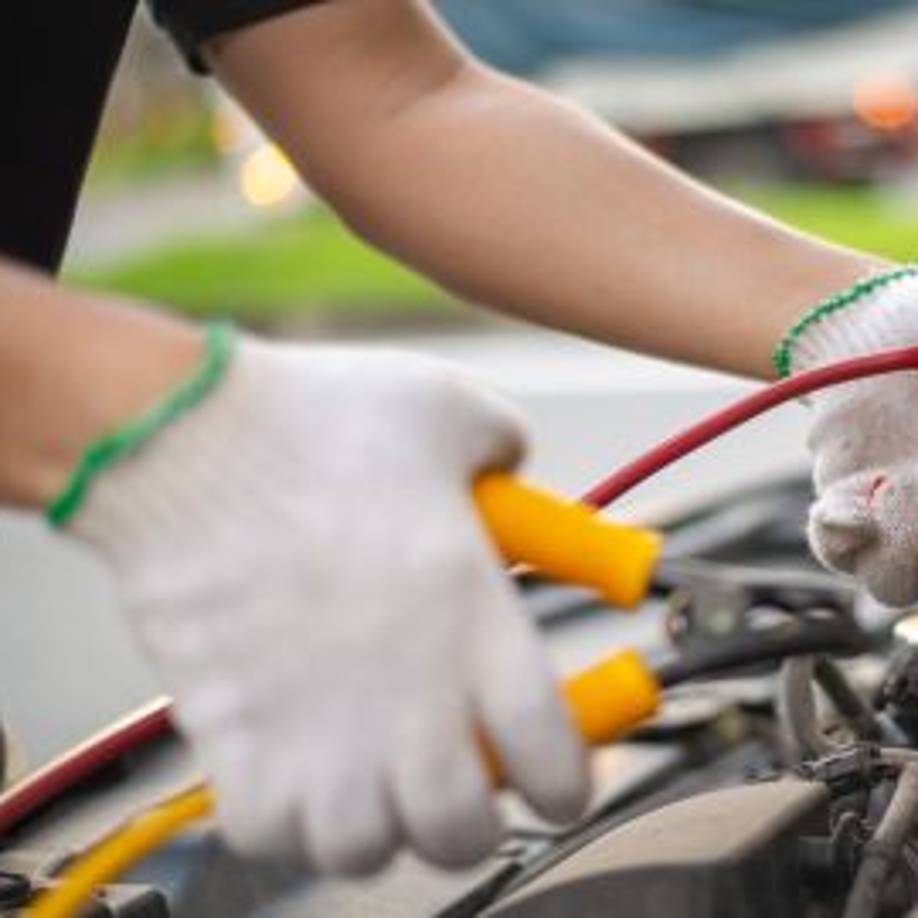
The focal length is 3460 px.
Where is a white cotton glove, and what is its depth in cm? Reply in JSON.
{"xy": [334, 606], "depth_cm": 107.1}
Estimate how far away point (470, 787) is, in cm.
108.0
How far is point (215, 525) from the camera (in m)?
1.07
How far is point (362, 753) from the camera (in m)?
1.07
